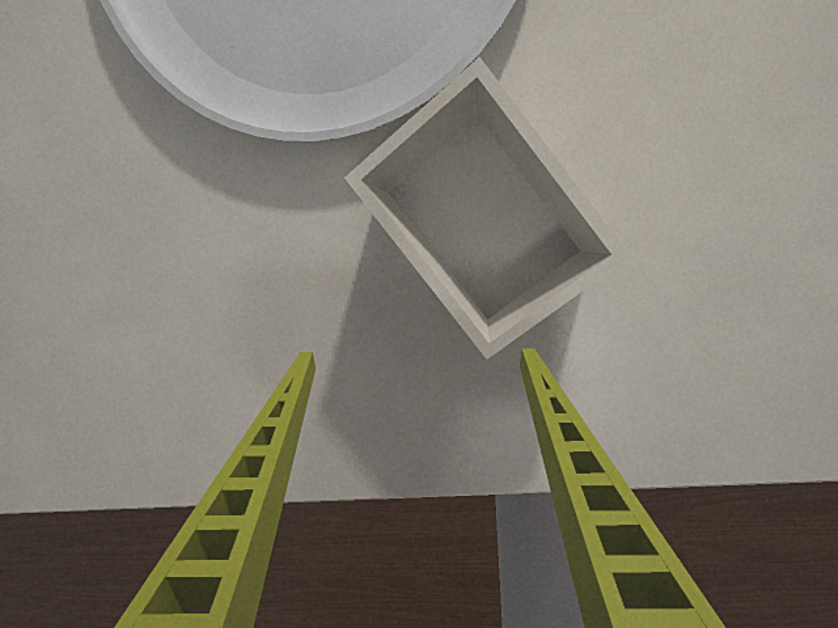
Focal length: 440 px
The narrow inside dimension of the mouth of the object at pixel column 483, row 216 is 2.0 in.
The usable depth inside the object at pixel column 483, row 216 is 1.9 in.
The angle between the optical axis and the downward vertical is 12°.
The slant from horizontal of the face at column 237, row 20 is 0°.
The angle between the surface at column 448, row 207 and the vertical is 90°.
